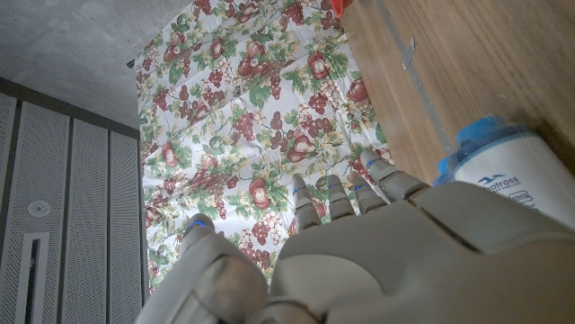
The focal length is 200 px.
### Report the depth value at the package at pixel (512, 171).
Roughly 12.4 centimeters

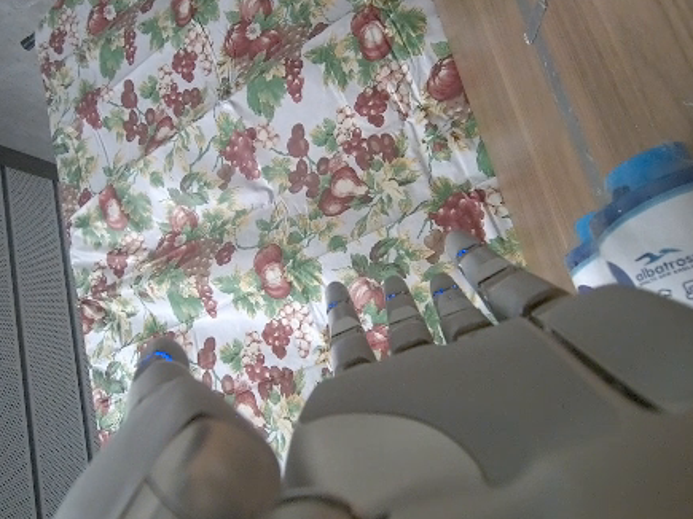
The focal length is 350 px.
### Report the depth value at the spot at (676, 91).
Roughly 17.9 centimeters

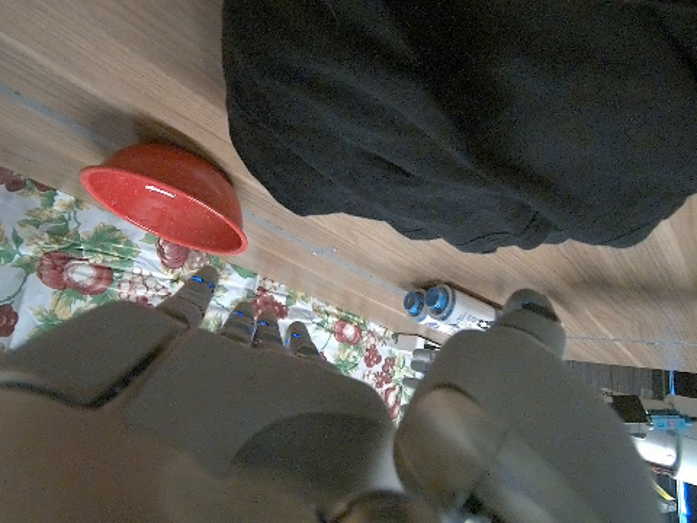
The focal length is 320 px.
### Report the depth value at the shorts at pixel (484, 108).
Roughly 14.0 centimeters

